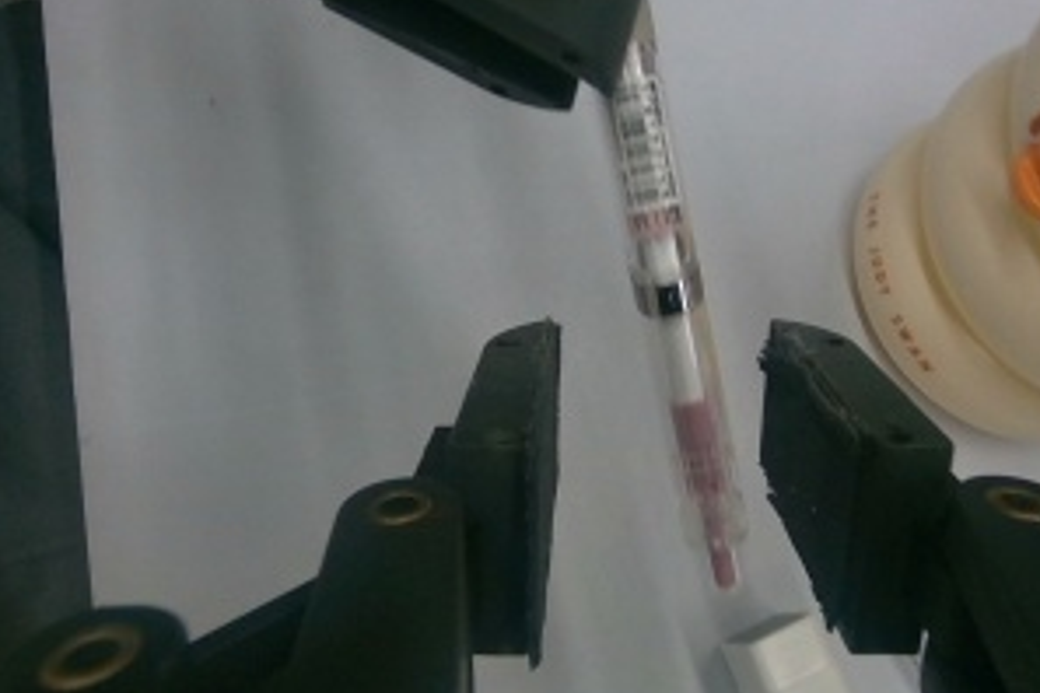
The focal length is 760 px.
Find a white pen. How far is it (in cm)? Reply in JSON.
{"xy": [663, 257], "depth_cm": 12.2}
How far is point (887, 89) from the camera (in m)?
0.258
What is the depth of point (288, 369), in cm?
18.8
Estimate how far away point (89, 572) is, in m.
0.166
